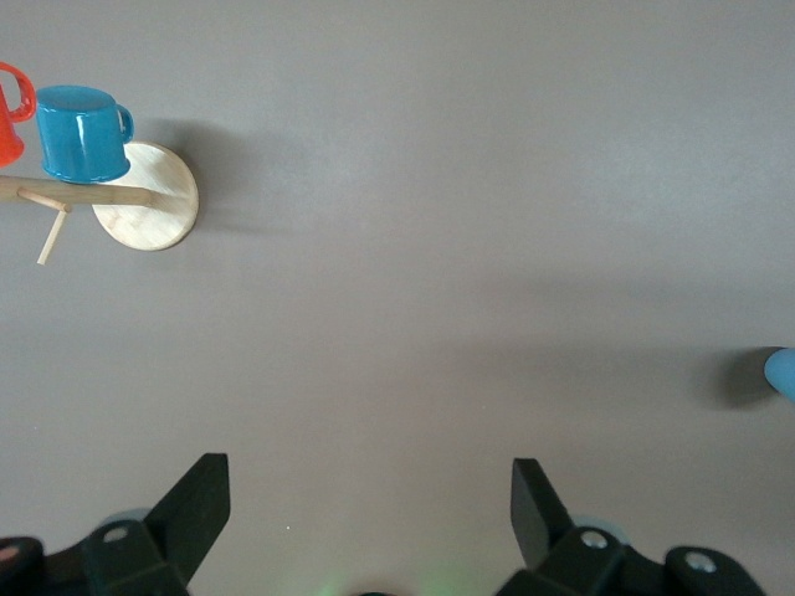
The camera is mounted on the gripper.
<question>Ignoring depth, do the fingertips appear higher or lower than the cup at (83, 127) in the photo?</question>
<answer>Lower.</answer>
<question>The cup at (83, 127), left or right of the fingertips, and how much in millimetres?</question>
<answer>Left by 278 mm.</answer>
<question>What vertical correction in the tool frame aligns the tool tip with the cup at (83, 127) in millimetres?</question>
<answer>Up by 198 mm.</answer>
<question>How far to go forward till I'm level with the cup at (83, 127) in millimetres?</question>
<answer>286 mm.</answer>
